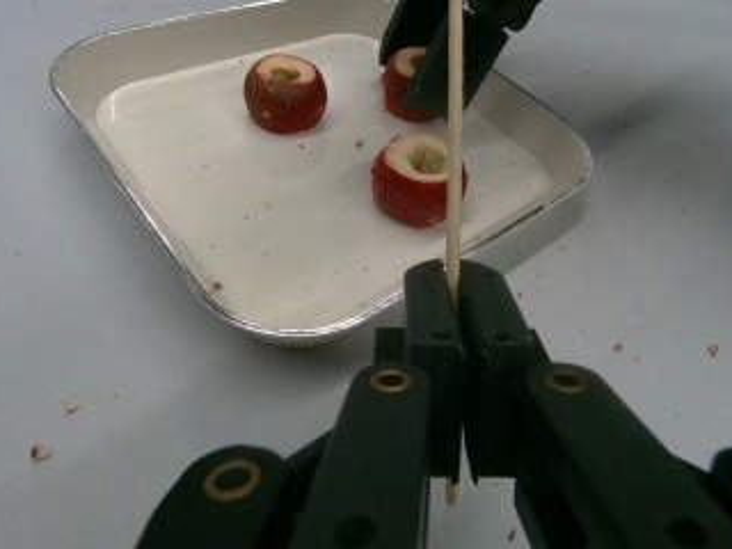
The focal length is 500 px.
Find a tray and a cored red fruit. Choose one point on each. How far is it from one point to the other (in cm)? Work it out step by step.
Tray: at (250, 200), depth ≈ 16.2 cm
Cored red fruit: at (284, 88), depth ≈ 17.3 cm
Offset across the image ≈ 4.2 cm
Depth offset = 17.3 - 16.2 = 1.1 cm
Distance = √(offset across the image² + depth offset²) = √(4.2² + 1.1²) = 4.3 cm
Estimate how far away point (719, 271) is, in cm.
18.4
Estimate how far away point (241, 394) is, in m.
0.125
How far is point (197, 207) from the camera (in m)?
0.157
